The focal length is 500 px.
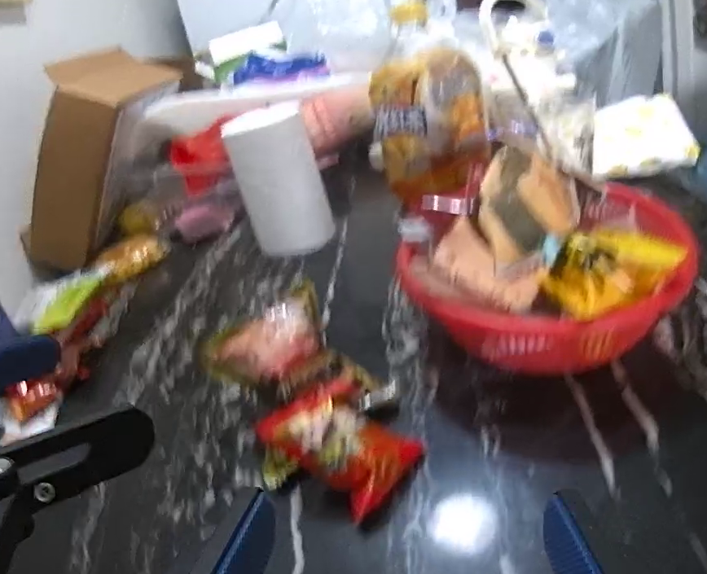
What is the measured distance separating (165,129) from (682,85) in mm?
1929

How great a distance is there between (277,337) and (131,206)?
17.78 inches

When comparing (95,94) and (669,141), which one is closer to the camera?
(669,141)

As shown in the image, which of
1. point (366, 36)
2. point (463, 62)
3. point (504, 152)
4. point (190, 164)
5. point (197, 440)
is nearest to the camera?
point (504, 152)

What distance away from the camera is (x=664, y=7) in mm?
1464

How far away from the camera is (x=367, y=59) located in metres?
0.702

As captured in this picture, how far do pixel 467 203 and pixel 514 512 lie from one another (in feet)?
0.509

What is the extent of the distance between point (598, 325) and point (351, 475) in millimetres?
132

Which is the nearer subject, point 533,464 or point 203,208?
point 533,464

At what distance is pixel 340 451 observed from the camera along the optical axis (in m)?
0.217

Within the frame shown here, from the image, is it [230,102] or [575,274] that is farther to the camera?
[230,102]

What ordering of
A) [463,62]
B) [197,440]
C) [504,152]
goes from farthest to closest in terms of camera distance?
[463,62], [197,440], [504,152]

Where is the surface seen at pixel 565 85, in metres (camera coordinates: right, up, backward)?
(0.235, 0.242, -0.513)

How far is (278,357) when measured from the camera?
0.830 feet

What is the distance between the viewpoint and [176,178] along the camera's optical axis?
568 millimetres

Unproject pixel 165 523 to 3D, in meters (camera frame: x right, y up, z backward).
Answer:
(-0.108, -0.127, -0.243)

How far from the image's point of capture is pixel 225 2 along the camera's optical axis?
0.987 metres

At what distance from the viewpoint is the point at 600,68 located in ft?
2.026

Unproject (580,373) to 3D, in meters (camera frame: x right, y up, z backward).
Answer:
(0.127, -0.046, -0.259)

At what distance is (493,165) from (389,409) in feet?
0.478

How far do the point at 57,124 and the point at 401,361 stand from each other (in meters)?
0.474

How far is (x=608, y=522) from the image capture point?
0.180m

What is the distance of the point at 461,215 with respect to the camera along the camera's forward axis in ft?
0.820
